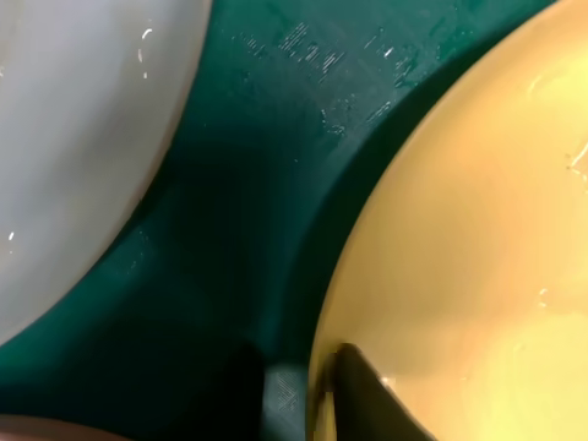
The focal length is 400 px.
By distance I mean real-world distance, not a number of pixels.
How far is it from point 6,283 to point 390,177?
8.7cm

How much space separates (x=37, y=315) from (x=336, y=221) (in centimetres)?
6.8

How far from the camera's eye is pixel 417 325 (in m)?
0.094

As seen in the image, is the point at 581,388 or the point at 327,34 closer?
the point at 327,34

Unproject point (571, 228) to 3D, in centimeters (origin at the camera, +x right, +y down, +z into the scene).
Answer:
(6.8, 0.2, 9.6)

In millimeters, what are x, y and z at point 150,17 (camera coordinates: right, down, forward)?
(-28, -40, 78)

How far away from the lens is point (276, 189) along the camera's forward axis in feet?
0.296

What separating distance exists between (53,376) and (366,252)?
80 mm

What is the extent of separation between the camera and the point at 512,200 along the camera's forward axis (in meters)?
0.092

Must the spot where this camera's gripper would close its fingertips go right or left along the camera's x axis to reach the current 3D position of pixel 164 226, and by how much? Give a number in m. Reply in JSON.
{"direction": "left", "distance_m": 0.029}

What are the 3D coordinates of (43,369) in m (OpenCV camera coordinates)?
(-0.060, 0.036, 0.095)

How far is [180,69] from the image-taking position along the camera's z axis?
0.082 m

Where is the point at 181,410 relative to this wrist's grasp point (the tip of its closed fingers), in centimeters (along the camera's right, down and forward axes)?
(-2.9, 1.4, 0.4)

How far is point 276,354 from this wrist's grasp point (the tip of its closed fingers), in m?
0.005

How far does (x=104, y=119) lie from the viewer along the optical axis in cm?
8.1

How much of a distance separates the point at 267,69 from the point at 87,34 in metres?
0.036

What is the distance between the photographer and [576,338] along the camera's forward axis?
0.102 m

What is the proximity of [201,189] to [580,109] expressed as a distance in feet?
0.288

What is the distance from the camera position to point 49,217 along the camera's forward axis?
3.32 inches

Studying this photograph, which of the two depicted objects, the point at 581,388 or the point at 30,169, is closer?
the point at 30,169

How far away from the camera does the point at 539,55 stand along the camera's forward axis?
0.085 m

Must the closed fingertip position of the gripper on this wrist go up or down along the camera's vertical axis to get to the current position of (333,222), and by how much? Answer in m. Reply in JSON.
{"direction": "up", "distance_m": 0.034}

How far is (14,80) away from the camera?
79mm

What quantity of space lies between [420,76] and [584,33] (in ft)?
0.119
